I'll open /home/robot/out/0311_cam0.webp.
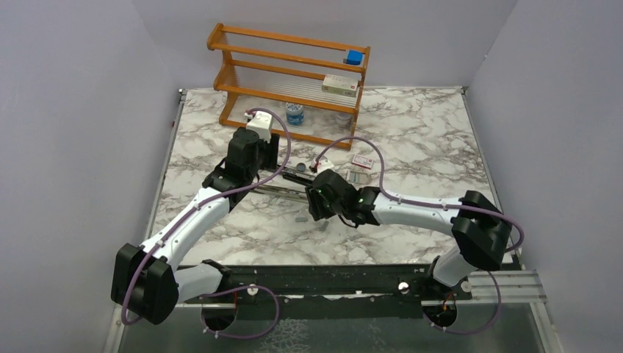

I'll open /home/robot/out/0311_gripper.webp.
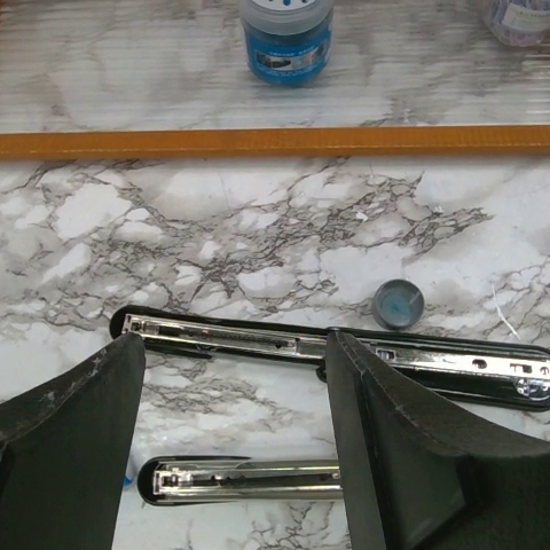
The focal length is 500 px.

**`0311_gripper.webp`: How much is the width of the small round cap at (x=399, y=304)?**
3.4 cm.

